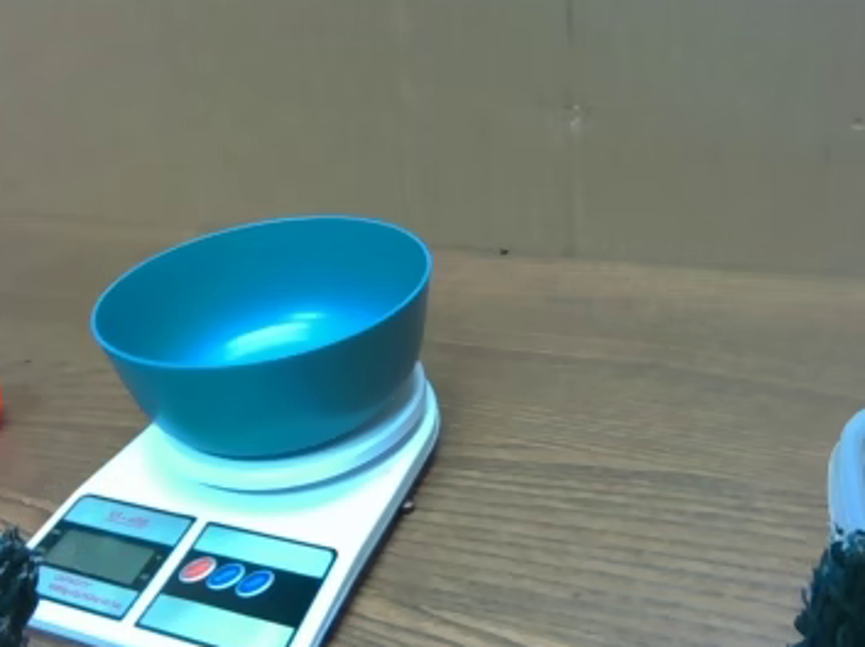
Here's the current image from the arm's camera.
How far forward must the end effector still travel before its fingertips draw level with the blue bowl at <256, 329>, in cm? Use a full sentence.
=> For the fingertips to be even with the blue bowl at <256, 329>, the arm must advance 34.4 cm.
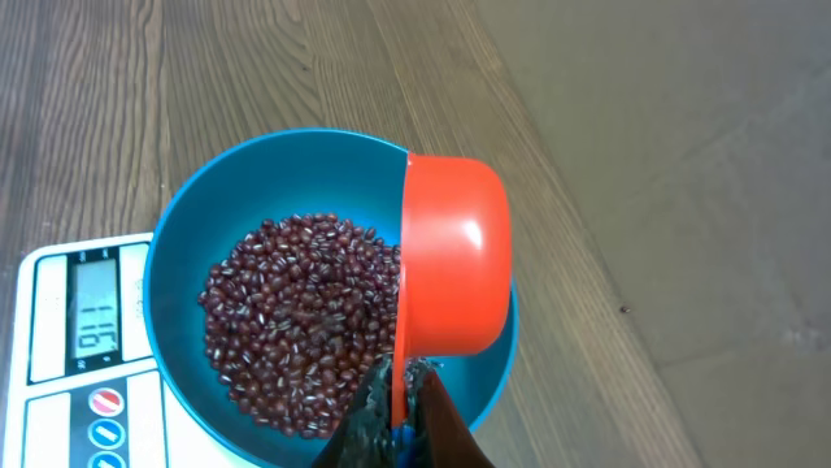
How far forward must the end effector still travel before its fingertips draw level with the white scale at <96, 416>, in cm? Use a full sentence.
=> For the fingertips to be even with the white scale at <96, 416>, the arm must advance 7.0 cm.
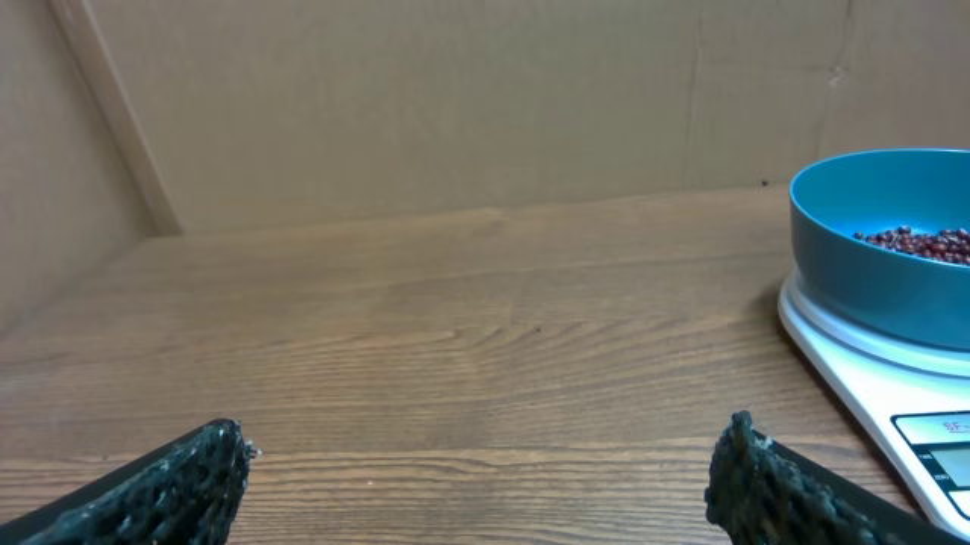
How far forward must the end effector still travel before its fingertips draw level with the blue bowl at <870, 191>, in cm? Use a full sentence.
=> For the fingertips to be even with the blue bowl at <870, 191>, the arm must advance 28.0 cm.
